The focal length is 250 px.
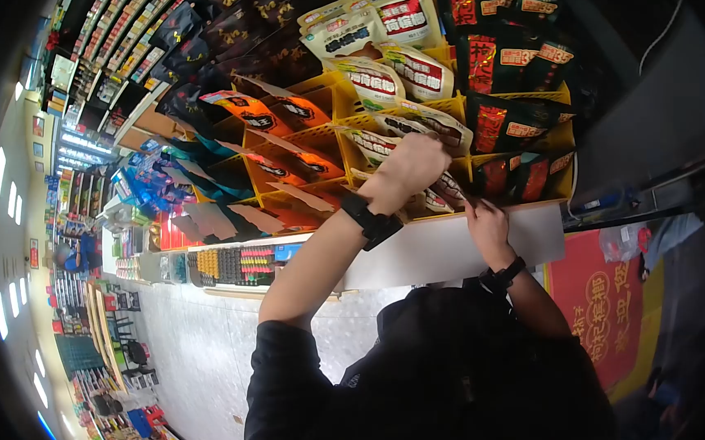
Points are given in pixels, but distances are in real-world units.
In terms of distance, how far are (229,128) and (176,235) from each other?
0.55 meters

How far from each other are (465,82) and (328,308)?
59.01 inches

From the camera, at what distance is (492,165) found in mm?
412

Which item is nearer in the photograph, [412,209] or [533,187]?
[533,187]

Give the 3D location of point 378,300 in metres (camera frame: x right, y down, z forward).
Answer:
(0.154, 0.495, 1.480)

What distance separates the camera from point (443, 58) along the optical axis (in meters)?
0.41

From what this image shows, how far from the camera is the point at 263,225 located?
0.48 meters

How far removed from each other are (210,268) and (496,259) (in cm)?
80.1

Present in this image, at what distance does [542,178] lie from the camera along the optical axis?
0.40m

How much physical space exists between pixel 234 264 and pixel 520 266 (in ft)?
2.39

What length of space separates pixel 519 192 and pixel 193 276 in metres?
1.07

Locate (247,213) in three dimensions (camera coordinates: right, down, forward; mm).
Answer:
(-221, -13, 500)

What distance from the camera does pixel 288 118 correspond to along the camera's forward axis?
1.948 ft

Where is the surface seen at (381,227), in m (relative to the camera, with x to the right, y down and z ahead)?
(0.039, 0.009, 0.331)

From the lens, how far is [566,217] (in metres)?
1.00

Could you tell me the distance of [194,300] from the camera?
2184 mm

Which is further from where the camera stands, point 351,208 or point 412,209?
point 412,209

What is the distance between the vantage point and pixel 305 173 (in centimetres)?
62.1

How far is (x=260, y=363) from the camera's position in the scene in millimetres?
250

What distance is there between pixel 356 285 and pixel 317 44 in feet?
1.86

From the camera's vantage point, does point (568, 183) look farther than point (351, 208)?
Yes
